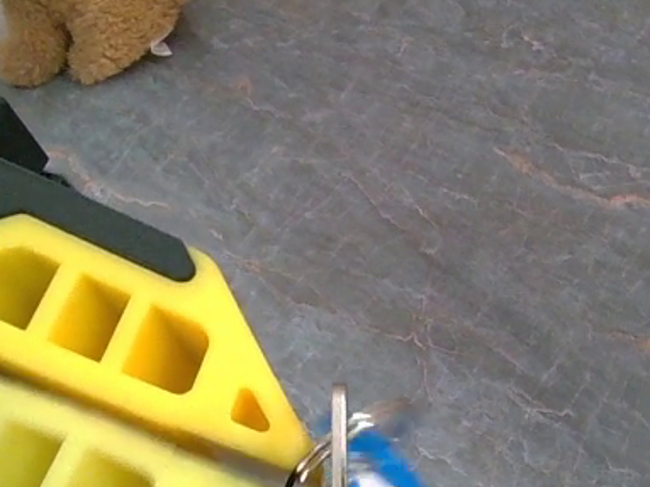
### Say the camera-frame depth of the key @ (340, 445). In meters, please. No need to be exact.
0.09 meters

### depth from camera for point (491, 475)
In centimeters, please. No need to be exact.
38 centimeters

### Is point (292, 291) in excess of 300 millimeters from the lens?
Yep

